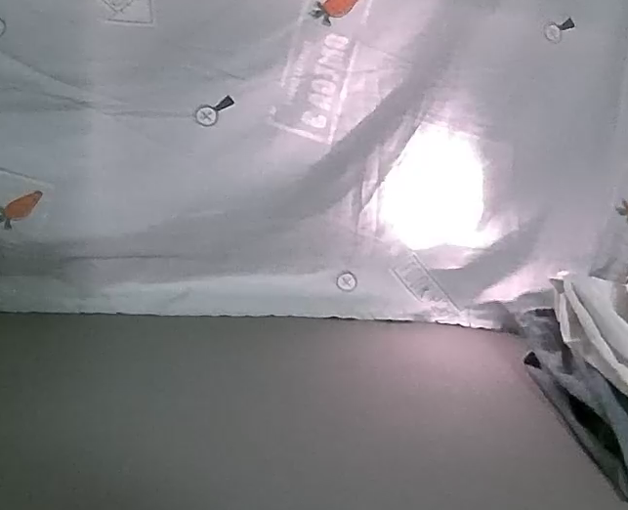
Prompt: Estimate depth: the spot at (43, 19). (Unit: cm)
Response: ~84.4 cm

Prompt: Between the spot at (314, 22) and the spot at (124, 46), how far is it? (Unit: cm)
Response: ~23.2 cm

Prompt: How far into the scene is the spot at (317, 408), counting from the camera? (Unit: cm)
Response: ~72.6 cm

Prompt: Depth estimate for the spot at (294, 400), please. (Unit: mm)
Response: ~742 mm

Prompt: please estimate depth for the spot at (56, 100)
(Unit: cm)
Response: ~87.1 cm

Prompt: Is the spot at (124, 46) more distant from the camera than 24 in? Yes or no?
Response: yes

